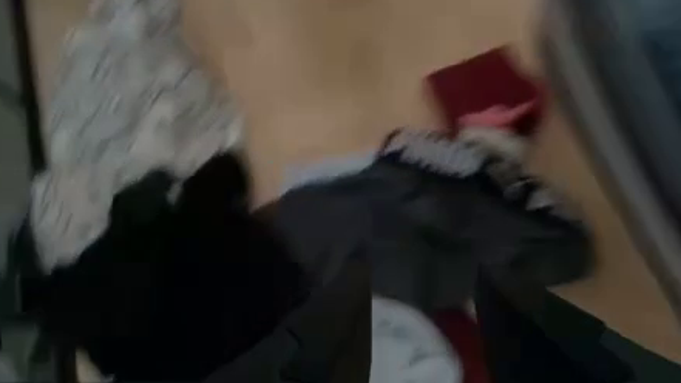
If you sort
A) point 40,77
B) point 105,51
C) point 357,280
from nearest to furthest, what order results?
point 357,280, point 105,51, point 40,77

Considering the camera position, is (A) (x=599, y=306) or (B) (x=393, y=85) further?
(B) (x=393, y=85)

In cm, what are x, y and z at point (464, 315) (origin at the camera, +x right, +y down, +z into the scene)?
(9.3, 9.3, 36.9)

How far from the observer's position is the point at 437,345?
0.34 metres

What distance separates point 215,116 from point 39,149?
21.1 centimetres

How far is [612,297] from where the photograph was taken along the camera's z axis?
37.6 centimetres

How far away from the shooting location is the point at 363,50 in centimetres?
48.3

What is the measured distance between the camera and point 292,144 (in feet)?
1.56

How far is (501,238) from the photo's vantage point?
34.9 centimetres

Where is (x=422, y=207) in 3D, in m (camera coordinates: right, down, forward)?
(0.060, 0.012, 0.364)

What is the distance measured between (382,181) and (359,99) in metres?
0.11

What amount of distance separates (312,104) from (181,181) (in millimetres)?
141

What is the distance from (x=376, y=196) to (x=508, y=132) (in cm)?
12.4

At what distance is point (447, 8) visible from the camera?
47.2 cm

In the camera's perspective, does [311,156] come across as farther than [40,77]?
No

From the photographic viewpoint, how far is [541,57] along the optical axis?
42.9cm

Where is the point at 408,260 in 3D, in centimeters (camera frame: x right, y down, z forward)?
(4.8, 4.8, 34.9)

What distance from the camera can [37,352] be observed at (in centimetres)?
48.4

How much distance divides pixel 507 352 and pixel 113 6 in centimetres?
53.3

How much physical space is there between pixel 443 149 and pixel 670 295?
0.681 ft

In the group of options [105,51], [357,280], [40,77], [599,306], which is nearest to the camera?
[357,280]

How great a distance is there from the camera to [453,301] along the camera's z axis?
365 mm

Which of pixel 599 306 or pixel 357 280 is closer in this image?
pixel 357 280
